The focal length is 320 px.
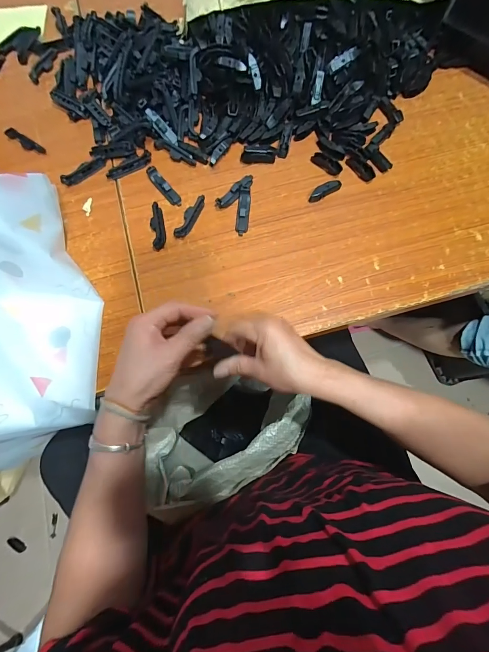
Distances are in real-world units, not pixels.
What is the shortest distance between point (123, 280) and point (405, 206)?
0.43 metres

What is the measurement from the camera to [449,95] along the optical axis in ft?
1.75

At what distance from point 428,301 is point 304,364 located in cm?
22.9

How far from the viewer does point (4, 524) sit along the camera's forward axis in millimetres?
913

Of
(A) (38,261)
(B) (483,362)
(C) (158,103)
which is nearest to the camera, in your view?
(A) (38,261)

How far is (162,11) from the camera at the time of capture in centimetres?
59.7

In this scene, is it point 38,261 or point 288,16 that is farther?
point 288,16

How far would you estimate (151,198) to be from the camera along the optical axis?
0.49m

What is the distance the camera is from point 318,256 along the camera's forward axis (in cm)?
46.5

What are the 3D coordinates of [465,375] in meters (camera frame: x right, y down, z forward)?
(0.649, 0.147, 0.946)

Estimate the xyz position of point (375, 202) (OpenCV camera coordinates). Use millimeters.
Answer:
(199, -188, 489)

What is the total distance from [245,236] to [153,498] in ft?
1.38

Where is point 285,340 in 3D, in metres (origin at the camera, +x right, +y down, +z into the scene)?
(0.045, 0.016, 0.347)

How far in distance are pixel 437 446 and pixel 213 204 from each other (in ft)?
1.38

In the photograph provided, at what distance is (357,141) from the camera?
1.664ft

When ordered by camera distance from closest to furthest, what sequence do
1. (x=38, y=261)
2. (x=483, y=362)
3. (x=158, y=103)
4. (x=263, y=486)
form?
(x=38, y=261), (x=263, y=486), (x=158, y=103), (x=483, y=362)

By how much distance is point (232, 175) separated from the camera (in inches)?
19.99

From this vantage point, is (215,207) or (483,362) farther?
(483,362)

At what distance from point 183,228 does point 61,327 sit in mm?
218

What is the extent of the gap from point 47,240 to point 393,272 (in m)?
0.46

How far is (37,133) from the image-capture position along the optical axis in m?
0.53

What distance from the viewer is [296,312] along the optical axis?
1.449 ft

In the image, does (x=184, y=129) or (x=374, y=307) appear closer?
(x=374, y=307)
